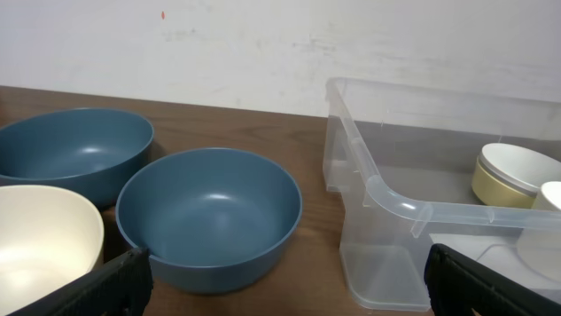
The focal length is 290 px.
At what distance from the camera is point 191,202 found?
34.0 cm

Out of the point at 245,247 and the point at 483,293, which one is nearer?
the point at 483,293

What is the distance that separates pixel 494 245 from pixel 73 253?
1.126ft

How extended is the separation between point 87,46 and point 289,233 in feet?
1.83

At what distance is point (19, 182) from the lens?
10.13 inches

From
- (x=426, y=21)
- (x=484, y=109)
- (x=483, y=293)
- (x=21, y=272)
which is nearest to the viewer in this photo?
(x=483, y=293)

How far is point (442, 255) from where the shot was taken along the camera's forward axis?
85 mm

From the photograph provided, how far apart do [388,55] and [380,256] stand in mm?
445

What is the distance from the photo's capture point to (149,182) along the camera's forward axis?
0.30 meters

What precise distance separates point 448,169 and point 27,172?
59.2 centimetres

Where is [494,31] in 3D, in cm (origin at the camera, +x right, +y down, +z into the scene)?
(39.6, -23.3, 52.2)

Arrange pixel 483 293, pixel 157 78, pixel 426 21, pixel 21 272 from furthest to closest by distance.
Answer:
pixel 157 78 > pixel 426 21 > pixel 21 272 > pixel 483 293

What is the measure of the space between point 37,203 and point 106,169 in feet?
0.20

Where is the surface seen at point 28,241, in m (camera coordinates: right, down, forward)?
(-0.228, 0.076, 0.260)

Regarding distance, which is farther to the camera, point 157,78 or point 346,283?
point 157,78

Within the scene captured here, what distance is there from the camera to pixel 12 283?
243 mm

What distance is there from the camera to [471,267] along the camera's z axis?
7.4 cm

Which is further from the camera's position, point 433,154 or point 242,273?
point 433,154

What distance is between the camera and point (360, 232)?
0.24 meters

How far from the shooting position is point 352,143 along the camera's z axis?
0.24 metres

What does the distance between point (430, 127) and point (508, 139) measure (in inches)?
5.15

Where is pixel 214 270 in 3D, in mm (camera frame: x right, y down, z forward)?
(-47, 80, 205)

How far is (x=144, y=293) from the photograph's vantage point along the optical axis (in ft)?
0.30
